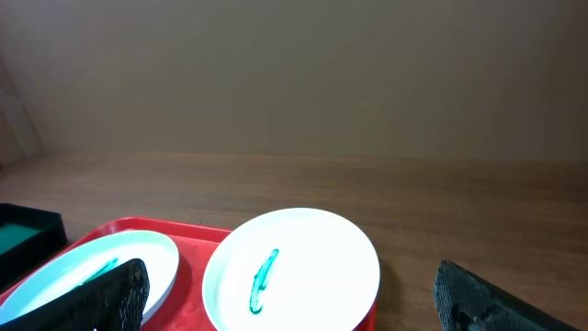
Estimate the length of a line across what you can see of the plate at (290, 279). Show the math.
Actual size ≈ 18.4 cm
Edges: (206, 269), (378, 269)
Size in the image = 378 - 206 = 172 px
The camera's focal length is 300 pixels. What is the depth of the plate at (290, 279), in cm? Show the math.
Distance from the camera = focal length * actual size / size in the image = 300 * 18.4 / 172 = 32.1 cm
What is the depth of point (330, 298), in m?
0.297
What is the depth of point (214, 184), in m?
0.578
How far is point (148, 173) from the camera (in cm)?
65.9
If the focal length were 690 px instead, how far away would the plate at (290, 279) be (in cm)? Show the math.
Distance from the camera = focal length * actual size / size in the image = 690 * 18.4 / 172 = 73.8 cm
